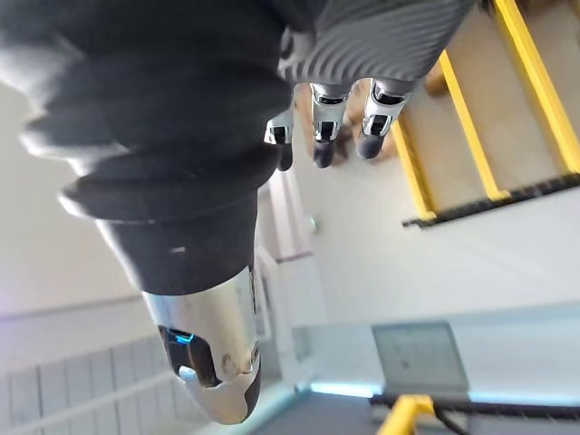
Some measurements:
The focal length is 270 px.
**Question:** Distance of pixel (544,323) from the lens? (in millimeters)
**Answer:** approx. 1701 millimeters

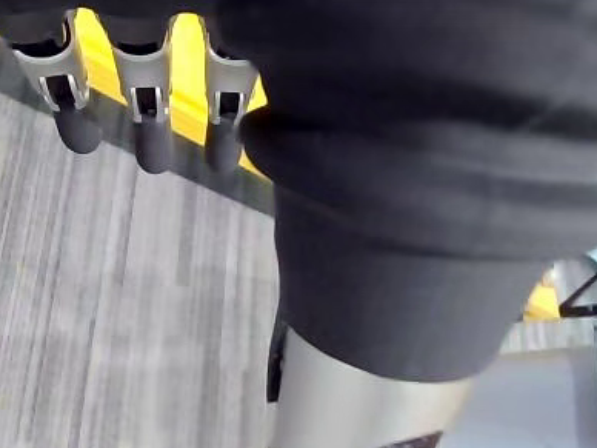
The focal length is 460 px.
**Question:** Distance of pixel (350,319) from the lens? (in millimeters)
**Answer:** approx. 83 millimeters

